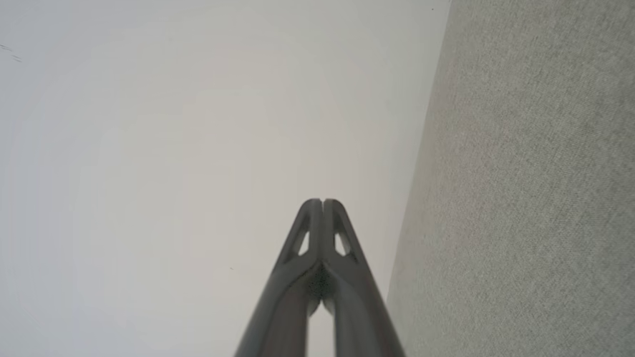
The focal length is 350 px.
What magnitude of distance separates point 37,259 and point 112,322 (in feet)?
0.65

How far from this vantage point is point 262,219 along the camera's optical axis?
2.142 feet

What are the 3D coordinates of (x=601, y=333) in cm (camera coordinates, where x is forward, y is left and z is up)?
(15.2, -12.2, -6.6)

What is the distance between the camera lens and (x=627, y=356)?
0.457 ft

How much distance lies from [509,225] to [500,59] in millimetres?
105

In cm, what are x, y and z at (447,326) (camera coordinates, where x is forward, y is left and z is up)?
(31.5, -11.3, -12.9)

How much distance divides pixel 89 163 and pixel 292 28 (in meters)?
0.39

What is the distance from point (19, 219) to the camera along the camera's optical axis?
1.985ft

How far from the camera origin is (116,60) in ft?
1.63

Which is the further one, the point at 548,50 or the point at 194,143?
the point at 194,143

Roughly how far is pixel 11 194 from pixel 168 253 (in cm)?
27.5

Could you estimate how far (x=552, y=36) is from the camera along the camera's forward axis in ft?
0.56

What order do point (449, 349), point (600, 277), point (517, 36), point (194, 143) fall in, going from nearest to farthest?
1. point (600, 277)
2. point (517, 36)
3. point (449, 349)
4. point (194, 143)

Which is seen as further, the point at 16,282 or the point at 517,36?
the point at 16,282

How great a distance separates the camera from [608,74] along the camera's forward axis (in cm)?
13.9

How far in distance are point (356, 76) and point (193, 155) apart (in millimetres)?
297

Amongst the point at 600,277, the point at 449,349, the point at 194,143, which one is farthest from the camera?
the point at 194,143

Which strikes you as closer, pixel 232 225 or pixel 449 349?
pixel 449 349

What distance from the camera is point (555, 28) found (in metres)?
0.17

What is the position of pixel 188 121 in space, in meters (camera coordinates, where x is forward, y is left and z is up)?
(0.555, 0.205, 0.091)

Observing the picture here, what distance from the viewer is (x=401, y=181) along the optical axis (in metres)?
0.64

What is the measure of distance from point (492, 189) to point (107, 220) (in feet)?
2.06

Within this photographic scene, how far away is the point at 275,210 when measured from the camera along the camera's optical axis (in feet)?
2.11
